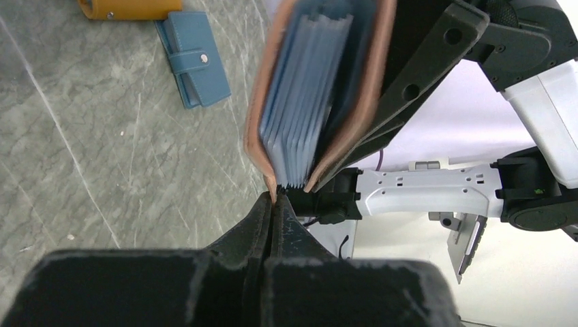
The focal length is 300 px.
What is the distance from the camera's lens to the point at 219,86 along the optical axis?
1.214ft

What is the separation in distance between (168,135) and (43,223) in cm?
14.1

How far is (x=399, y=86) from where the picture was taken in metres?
0.161

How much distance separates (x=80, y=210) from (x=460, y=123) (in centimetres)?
74.1

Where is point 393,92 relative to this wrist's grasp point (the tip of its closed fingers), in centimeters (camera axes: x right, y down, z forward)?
(6.4, -5.8, 1.3)

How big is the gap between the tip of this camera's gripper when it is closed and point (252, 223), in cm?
4.9

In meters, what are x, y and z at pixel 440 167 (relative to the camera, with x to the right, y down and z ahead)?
(0.423, 0.005, 0.813)

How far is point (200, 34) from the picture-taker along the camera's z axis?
34.4 cm

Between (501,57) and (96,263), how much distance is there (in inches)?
11.31

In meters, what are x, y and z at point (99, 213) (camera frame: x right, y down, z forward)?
(-0.164, 0.042, 0.253)

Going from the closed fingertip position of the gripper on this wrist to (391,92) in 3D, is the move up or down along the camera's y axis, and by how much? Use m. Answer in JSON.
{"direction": "up", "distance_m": 0.058}

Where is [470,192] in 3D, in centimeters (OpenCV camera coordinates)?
(24.8, 3.7, 39.7)

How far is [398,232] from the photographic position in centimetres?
130.2

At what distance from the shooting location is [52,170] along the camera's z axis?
22.3 cm

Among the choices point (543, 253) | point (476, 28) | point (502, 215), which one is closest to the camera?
point (476, 28)

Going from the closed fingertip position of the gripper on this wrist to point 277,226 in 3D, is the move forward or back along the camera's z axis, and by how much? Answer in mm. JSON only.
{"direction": "back", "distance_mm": 51}

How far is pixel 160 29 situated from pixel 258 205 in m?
0.285

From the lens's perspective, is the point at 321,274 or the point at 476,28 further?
the point at 476,28

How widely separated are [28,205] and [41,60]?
0.357 feet

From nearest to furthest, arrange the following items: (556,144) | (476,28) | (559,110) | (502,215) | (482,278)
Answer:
(476,28)
(559,110)
(556,144)
(502,215)
(482,278)

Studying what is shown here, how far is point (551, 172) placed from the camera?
1.187 ft

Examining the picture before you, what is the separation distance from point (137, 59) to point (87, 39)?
48mm

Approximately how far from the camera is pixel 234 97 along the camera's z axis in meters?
0.440

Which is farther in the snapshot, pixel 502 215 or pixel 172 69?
pixel 502 215

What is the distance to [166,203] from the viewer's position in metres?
0.319

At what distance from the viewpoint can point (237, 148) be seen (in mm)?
440

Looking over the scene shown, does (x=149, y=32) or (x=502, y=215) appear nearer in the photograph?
(x=149, y=32)
